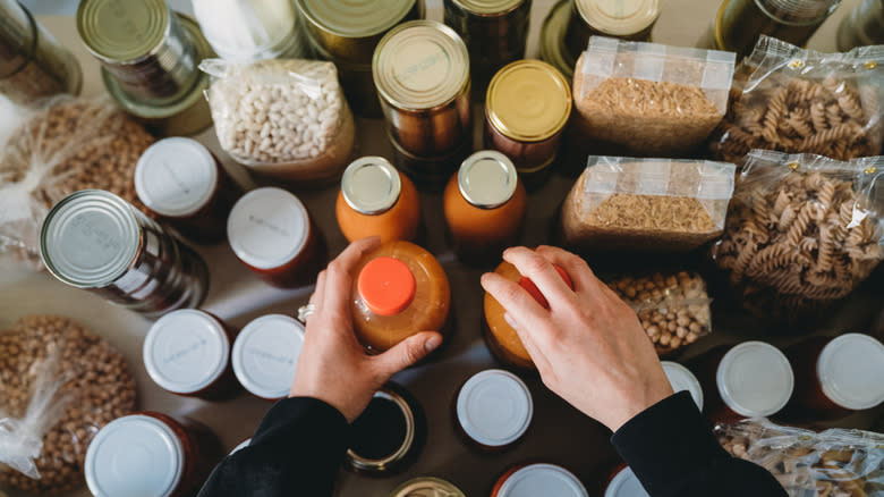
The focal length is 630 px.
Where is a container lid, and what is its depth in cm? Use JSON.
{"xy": [90, 238], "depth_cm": 45.4}
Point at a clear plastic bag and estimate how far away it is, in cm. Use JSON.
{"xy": [646, 204], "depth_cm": 43.0}
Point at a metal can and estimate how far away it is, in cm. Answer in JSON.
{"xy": [120, 254], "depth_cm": 45.0}
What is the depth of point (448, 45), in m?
0.447
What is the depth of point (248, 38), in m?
0.477
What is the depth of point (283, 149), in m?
0.474
